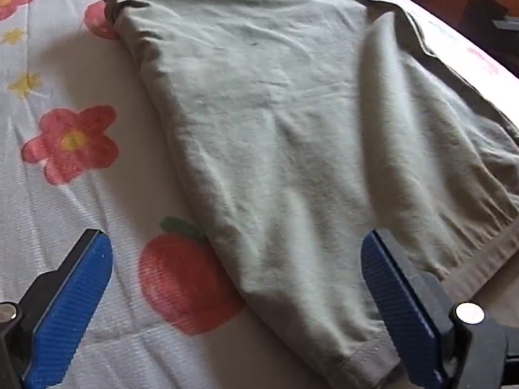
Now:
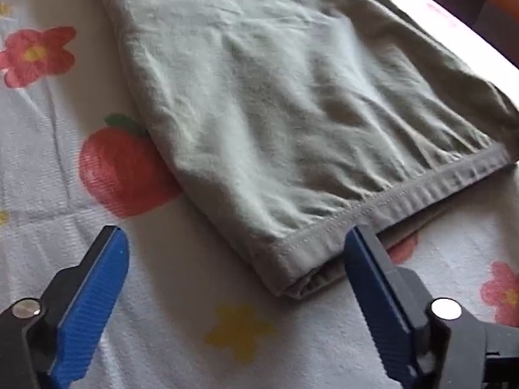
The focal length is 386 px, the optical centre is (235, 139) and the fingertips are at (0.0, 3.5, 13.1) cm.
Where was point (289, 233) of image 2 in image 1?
[357, 347]
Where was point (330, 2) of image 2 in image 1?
[373, 59]
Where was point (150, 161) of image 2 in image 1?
[212, 273]
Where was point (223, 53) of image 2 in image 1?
[277, 139]
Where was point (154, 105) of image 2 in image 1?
[216, 215]
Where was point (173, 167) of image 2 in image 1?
[241, 287]
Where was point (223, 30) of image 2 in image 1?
[274, 109]
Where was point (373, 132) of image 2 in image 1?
[428, 214]
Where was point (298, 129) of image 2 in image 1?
[360, 226]
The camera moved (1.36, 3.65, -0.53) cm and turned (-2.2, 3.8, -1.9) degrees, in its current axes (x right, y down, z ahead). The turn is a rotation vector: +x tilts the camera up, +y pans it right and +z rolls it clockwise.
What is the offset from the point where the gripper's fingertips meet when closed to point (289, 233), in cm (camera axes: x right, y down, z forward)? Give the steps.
Match in image 1: (357, 347)
Lens distortion: too large to triangulate
Depth by eye ≈ 12.1 cm
Right of the camera = (x − centre x) × depth / focal length = (289 − 235) × 12.1 / 386 = 1.7 cm
Down from the camera = (y − centre y) × depth / focal length = (233 − 139) × 12.1 / 386 = 2.9 cm
Offset = (right, down, depth) − fingertips = (1.7, 2.9, 12.1) − (0.0, 3.5, 13.1) = (1.7, -0.6, -1.0) cm
Would closing now pinch that exact spot? yes
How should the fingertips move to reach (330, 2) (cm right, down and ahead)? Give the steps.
Match in image 1: (373, 59)
Lens distortion: too large to triangulate
Depth by eye ≈ 23.3 cm
Right of the camera ≈ 6.2 cm
Down from the camera ≈ -8.9 cm
Offset = (right, down, depth) − fingertips = (6.2, -8.9, 23.3) − (0.0, 3.5, 13.1) = (6.2, -12.4, 10.2) cm
Would closing now pinch that exact spot? no
